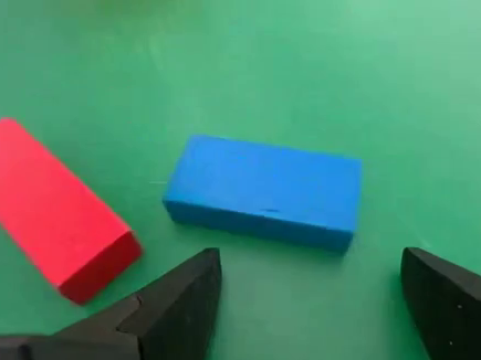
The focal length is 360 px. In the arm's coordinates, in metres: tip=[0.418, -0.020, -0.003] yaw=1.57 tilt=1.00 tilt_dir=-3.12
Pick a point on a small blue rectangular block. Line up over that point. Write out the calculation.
Small blue rectangular block: pixel (263, 193)
Where the gripper would land: (309, 269)
Gap right in the image ≈ -0.014 m
Gap up in the image ≈ 0.018 m
Image right, in the arm's axes = (cos(yaw), sin(yaw)) = (cos(1.57), sin(1.57)) = (0.001, 1.000)
Image up, in the arm's axes = (-sin(yaw), cos(yaw)) = (-1.000, 0.001)
Move = gap right * image right + gap up * image up = -0.014 * (0.001, 1.000) + 0.018 * (-1.000, 0.001) = (-0.018, -0.014) m
Goal = tip + move = (0.418, -0.020) + (-0.018, -0.014) = (0.400, -0.034) m
Length of the move = sqrt((-0.018)^2 + (-0.014)^2) = 0.023 m
Lined up before the move (within 0.02 m)? 0.023 >= 0.02, so no
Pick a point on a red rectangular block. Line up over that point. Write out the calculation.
Red rectangular block: pixel (39, 207)
Where the gripper would land: (309, 269)
Gap right in the image ≈ -0.082 m
Gap up in the image ≈ 0.012 m
Image right, in the arm's axes = (cos(yaw), sin(yaw)) = (cos(1.57), sin(1.57)) = (0.001, 1.000)
Image up, in the arm's axes = (-sin(yaw), cos(yaw)) = (-1.000, 0.001)
Move = gap right * image right + gap up * image up = -0.082 * (0.001, 1.000) + 0.012 * (-1.000, 0.001) = (-0.012, -0.082) m
Goal = tip + move = (0.418, -0.020) + (-0.012, -0.082) = (0.406, -0.102) m
Length of the move = sqrt((-0.012)^2 + (-0.082)^2) = 0.083 m
Lined up before the move (within 0.02 m)? 0.083 >= 0.02, so no
